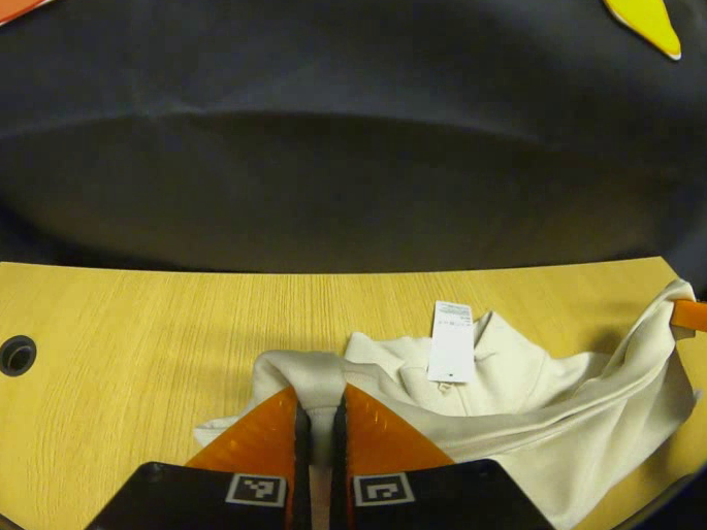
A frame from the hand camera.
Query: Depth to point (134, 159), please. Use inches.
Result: 8.5 inches
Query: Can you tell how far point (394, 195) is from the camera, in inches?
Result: 11.1 inches
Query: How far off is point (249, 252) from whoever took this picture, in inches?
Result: 12.1 inches
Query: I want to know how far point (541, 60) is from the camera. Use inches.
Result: 7.6 inches
